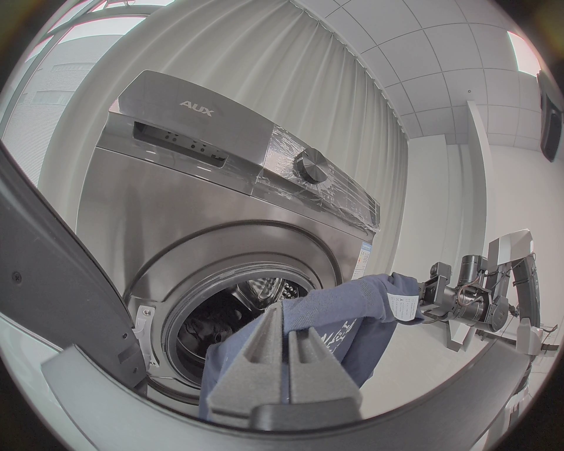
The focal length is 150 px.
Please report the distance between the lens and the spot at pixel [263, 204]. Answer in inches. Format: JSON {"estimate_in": 8.1}
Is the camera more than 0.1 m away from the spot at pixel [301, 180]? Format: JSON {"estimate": true}
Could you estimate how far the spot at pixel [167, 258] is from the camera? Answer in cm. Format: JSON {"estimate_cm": 15.7}
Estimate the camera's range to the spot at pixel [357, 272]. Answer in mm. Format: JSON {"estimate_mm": 366}
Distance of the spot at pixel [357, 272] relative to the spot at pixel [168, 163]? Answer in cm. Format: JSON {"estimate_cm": 44.2}
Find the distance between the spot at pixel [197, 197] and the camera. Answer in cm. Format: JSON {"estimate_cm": 16.3}
